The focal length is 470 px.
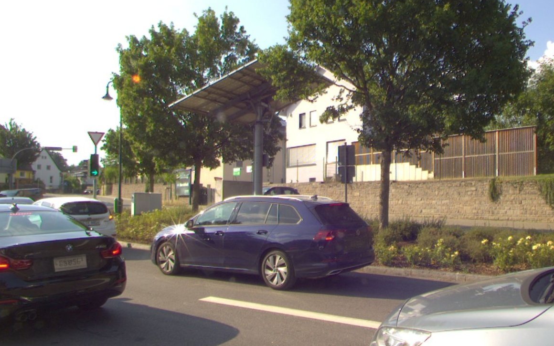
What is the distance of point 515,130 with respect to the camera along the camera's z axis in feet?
78.6

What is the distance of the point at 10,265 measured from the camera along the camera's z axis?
496 centimetres

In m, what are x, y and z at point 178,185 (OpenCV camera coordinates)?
(-10.65, 1.38, 52.70)

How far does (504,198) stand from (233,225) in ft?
59.7

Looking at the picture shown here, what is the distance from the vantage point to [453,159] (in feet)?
88.0

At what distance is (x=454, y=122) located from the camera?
8942 mm

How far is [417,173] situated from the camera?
29362 mm

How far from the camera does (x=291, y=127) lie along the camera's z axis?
44.4m

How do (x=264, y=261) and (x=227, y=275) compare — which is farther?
(x=227, y=275)

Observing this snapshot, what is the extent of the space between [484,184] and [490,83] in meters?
15.2

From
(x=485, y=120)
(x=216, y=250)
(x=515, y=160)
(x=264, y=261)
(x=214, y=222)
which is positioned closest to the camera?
(x=264, y=261)

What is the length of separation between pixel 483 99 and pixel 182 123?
13.6 meters

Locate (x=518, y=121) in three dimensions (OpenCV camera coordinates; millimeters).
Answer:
(13289, -2718, 24714)

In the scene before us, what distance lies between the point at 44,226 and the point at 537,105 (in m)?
20.0

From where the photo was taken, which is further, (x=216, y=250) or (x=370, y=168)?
(x=370, y=168)

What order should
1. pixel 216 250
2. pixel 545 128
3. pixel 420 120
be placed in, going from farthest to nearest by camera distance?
pixel 545 128 → pixel 420 120 → pixel 216 250

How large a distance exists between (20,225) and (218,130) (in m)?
11.9

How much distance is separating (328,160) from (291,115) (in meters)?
6.81

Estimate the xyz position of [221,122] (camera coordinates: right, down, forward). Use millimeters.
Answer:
(-2134, -1892, 18848)

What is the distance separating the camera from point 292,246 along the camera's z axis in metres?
7.22

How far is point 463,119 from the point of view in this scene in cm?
1055

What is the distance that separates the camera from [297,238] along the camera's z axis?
720 centimetres

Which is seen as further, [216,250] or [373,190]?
[373,190]
